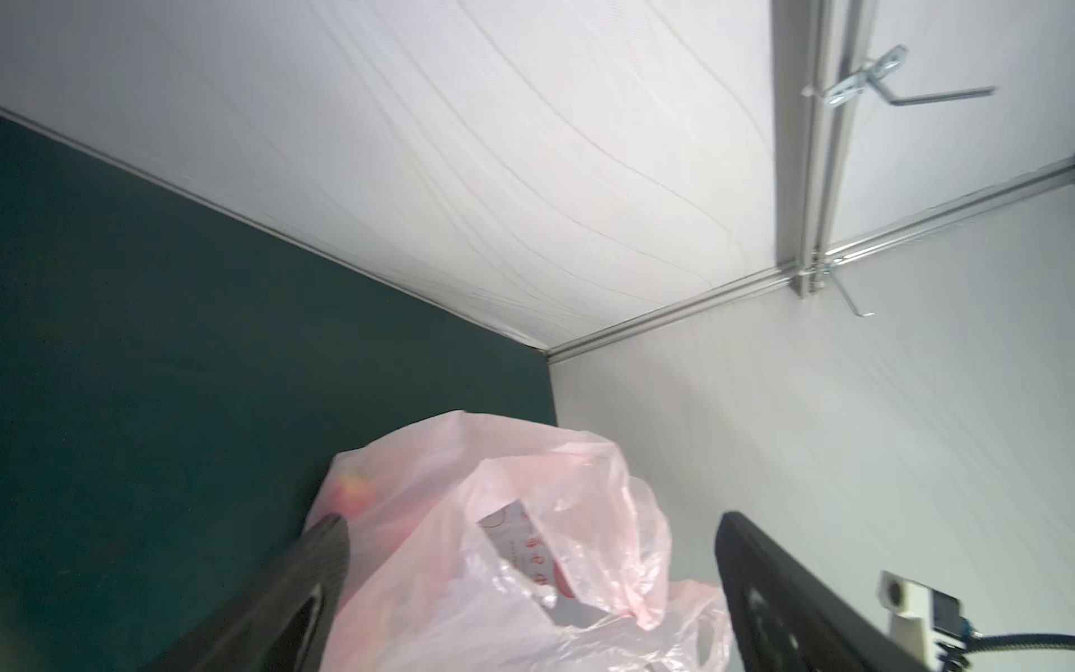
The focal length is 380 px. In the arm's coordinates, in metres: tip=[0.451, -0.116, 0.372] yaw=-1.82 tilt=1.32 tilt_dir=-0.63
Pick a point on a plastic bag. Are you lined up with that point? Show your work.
Plastic bag: at (476, 542)
Where the gripper would land, going straight down: (88, 609)
Offset right in the picture ≈ 0.108 m
Offset up in the picture ≈ 0.027 m
Picture right, in the arm's axes = (cos(yaw), sin(yaw)) = (cos(-1.82), sin(-1.82)) = (-0.247, -0.969)
Picture up, in the arm's axes = (-sin(yaw), cos(yaw)) = (0.969, -0.247)
Move = offset right · picture right + offset up · picture up = 0.108 · (-0.247, -0.969) + 0.027 · (0.969, -0.247) = (-0.001, -0.111) m
Target = tip + move = (0.451, -0.116) + (-0.001, -0.111) = (0.450, -0.227) m
Length of the move = √((-0.001)² + (-0.111)²) = 0.111 m
Lined up (within 0.02 m)? 0.111 ≥ 0.02, so no
